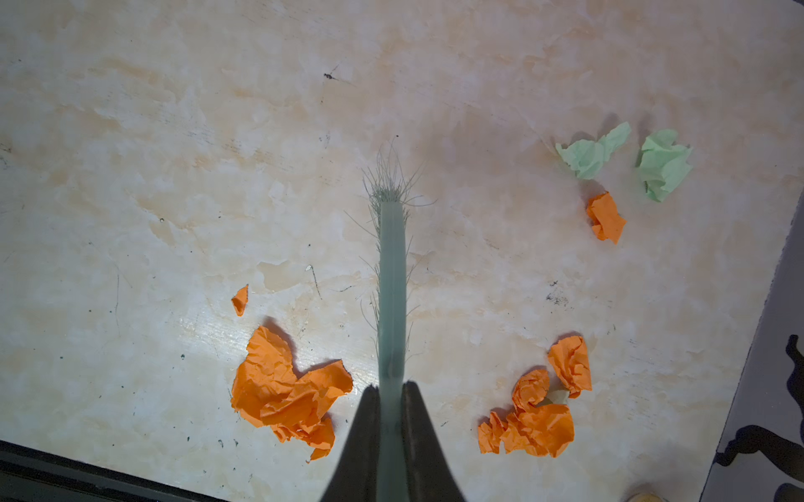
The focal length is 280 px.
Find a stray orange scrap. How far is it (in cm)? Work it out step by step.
Position in the image: (283, 401)
Endpoints: (237, 371), (327, 411)
Apparent size = √((327 - 237)² + (411 - 371)²) = 98 px
Physical size ≈ 9.6 cm
Depth = focal length · physical size / apparent size = 280 · 9.6 / 98 = 27.4 cm
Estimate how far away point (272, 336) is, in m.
0.273
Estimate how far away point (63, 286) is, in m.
0.262
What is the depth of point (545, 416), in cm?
28.6
